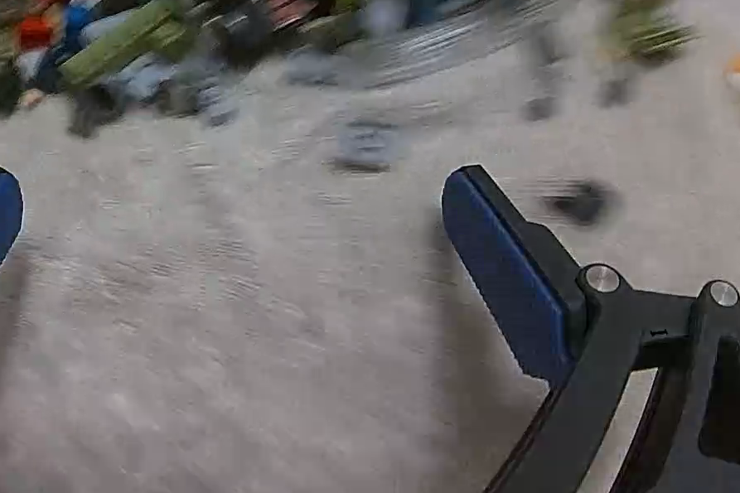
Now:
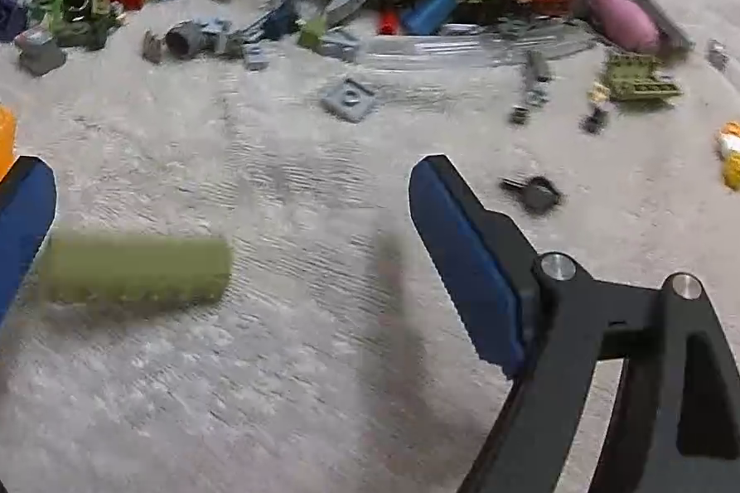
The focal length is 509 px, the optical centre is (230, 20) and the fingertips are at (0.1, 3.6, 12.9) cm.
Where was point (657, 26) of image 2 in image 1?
out of view
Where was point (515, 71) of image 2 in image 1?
[517, 52]
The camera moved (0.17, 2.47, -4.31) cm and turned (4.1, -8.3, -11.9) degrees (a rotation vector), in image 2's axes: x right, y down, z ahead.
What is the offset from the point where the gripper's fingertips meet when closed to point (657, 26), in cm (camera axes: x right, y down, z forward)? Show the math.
Same point in image 1: out of view, so can't triangulate
Depth: about 19.6 cm
Right of the camera: about 22.3 cm
Down from the camera: about 0.3 cm
From the fingertips = (right, down, depth) - fingertips = (22.3, 0.3, 19.6) - (0.1, 3.6, 12.9) = (22.2, -3.3, 6.7) cm
Would the fingertips close on that exact spot? no
